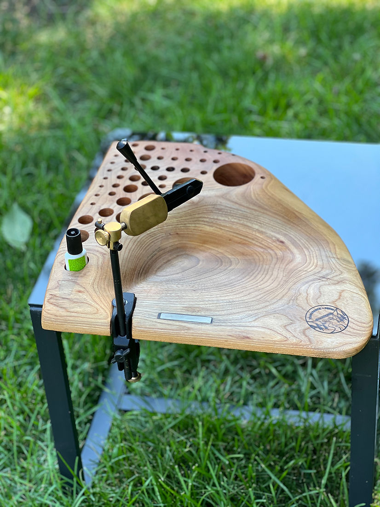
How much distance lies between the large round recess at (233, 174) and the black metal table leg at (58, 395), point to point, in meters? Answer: 0.37 m
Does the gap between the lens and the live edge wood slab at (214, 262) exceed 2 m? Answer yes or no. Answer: No
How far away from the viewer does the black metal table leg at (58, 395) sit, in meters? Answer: 1.25 m
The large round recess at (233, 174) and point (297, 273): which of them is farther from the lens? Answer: The large round recess at (233, 174)
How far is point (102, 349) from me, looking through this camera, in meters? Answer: 1.58 m
